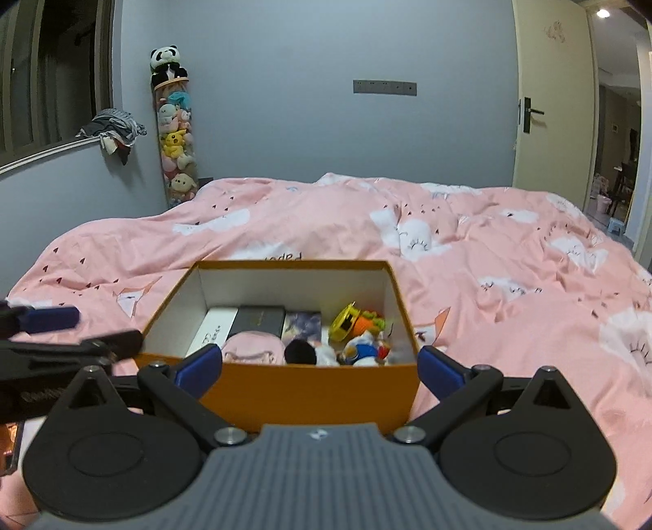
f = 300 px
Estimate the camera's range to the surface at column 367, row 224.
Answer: 64.7 centimeters
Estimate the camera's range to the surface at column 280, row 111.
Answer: 185.0 centimeters
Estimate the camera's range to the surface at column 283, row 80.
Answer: 174.6 centimeters
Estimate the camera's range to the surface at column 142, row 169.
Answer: 176.0 centimeters
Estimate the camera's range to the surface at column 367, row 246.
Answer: 60.7 centimeters
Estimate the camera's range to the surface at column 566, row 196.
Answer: 173.8 centimeters
